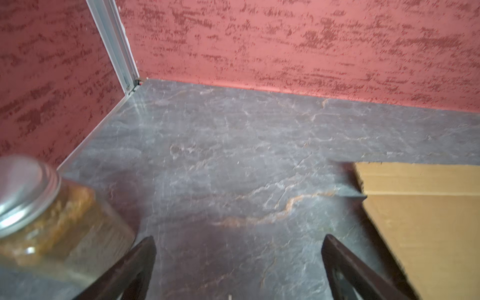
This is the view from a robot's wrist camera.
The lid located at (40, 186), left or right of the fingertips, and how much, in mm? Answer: 108 mm to the left
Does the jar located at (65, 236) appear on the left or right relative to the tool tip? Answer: left
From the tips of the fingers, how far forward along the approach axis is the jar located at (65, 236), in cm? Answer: 1.2 cm
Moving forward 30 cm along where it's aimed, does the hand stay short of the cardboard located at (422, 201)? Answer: no
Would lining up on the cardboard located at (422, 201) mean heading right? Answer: yes
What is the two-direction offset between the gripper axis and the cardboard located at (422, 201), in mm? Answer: 262 mm to the right; 80 mm down
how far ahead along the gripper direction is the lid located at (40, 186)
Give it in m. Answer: 0.015 m
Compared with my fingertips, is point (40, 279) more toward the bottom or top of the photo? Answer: bottom
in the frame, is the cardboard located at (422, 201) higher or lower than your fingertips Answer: higher
